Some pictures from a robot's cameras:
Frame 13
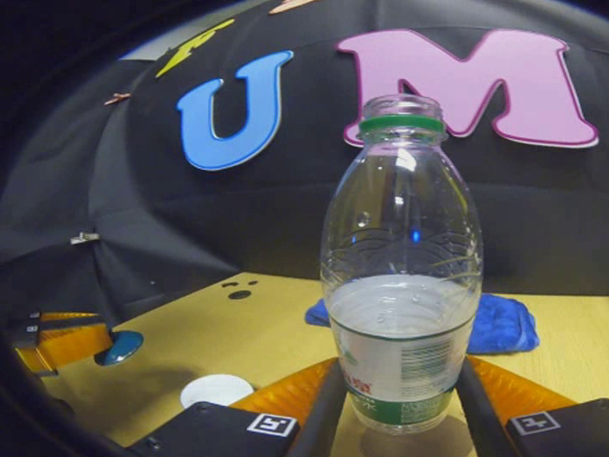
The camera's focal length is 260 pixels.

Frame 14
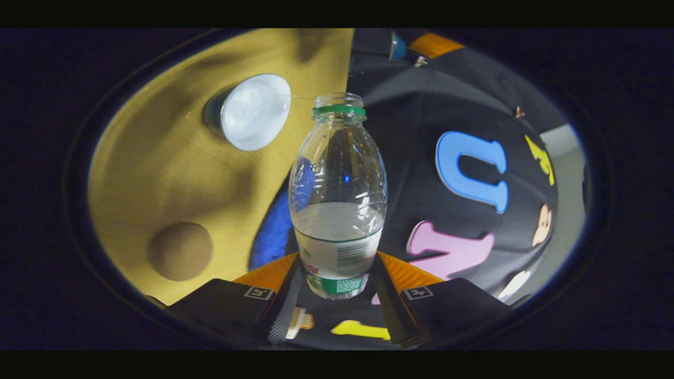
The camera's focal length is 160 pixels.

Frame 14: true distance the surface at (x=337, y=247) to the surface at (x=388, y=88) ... 70.0 cm
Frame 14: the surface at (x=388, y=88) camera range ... 45.2 cm
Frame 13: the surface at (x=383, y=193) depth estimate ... 8.6 cm
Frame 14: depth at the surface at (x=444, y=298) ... 5.3 cm
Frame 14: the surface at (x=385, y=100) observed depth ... 48.4 cm
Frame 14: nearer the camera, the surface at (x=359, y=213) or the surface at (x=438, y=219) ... The surface at (x=359, y=213)
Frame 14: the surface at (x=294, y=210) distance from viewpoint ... 10.3 cm
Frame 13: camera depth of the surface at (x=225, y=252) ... 71.9 cm
